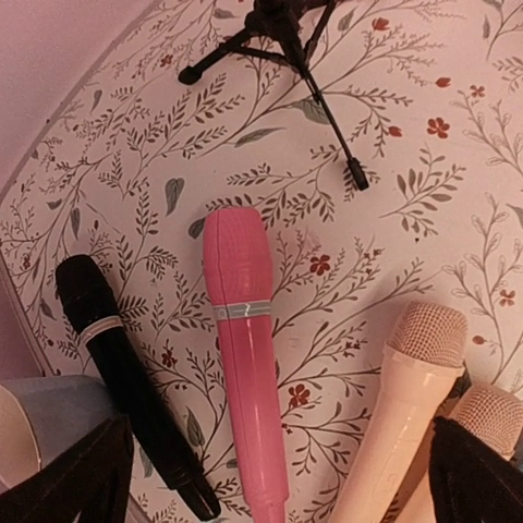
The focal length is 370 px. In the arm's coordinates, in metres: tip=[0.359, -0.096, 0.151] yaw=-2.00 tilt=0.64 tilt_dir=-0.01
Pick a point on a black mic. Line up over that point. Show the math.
Black mic: pixel (90, 309)
Going straight down, the gripper lands at: (346, 364)
Gap right in the picture: about -0.187 m
Gap up in the picture: about 0.034 m
Picture right, in the arm's axes = (cos(yaw), sin(yaw)) = (cos(-2.00), sin(-2.00)) = (-0.416, -0.909)
Picture up, in the arm's axes = (-sin(yaw), cos(yaw)) = (0.909, -0.416)
Move = gap right * picture right + gap up * picture up = -0.187 * (-0.416, -0.909) + 0.034 * (0.909, -0.416) = (0.109, 0.156) m
New position = tip + move = (0.359, -0.096) + (0.109, 0.156) = (0.468, 0.060) m
Distance to move = sqrt(0.109^2 + 0.156^2) = 0.190 m
Lined up before the move (within 0.02 m)? 0.190 >= 0.02, so no
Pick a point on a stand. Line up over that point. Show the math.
Stand: pixel (272, 19)
Going straight down, the gripper lands at: (346, 364)
Gap right in the picture: about -0.025 m
Gap up in the picture: about 0.211 m
Picture right, in the arm's axes = (cos(yaw), sin(yaw)) = (cos(-2.00), sin(-2.00)) = (-0.416, -0.909)
Picture up, in the arm's axes = (-sin(yaw), cos(yaw)) = (0.909, -0.416)
Move = gap right * picture right + gap up * picture up = -0.025 * (-0.416, -0.909) + 0.211 * (0.909, -0.416) = (0.202, -0.065) m
New position = tip + move = (0.359, -0.096) + (0.202, -0.065) = (0.561, -0.161) m
Distance to move = sqrt(0.202^2 + (-0.065)^2) = 0.212 m
Lined up before the move (within 0.02 m)? 0.212 >= 0.02, so no
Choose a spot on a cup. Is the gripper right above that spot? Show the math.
Cup: pixel (33, 418)
Going straight down, the gripper lands at: (346, 364)
Gap right in the picture: about -0.172 m
Gap up in the picture: about -0.035 m
Picture right, in the arm's axes = (cos(yaw), sin(yaw)) = (cos(-2.00), sin(-2.00)) = (-0.416, -0.909)
Picture up, in the arm's axes = (-sin(yaw), cos(yaw)) = (0.909, -0.416)
Move = gap right * picture right + gap up * picture up = -0.172 * (-0.416, -0.909) + (-0.035) * (0.909, -0.416) = (0.040, 0.171) m
New position = tip + move = (0.359, -0.096) + (0.040, 0.171) = (0.399, 0.075) m
Distance to move = sqrt(0.040^2 + 0.171^2) = 0.176 m
Lined up (within 0.02 m)? 0.176 >= 0.02, so no
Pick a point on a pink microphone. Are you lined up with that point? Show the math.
Pink microphone: pixel (235, 247)
Going straight down, the gripper lands at: (346, 364)
Gap right in the picture: about -0.060 m
Gap up in the picture: about 0.075 m
Picture right, in the arm's axes = (cos(yaw), sin(yaw)) = (cos(-2.00), sin(-2.00)) = (-0.416, -0.909)
Picture up, in the arm's axes = (-sin(yaw), cos(yaw)) = (0.909, -0.416)
Move = gap right * picture right + gap up * picture up = -0.060 * (-0.416, -0.909) + 0.075 * (0.909, -0.416) = (0.093, 0.023) m
New position = tip + move = (0.359, -0.096) + (0.093, 0.023) = (0.452, -0.073) m
Distance to move = sqrt(0.093^2 + 0.023^2) = 0.096 m
Lined up (within 0.02 m)? 0.096 >= 0.02, so no
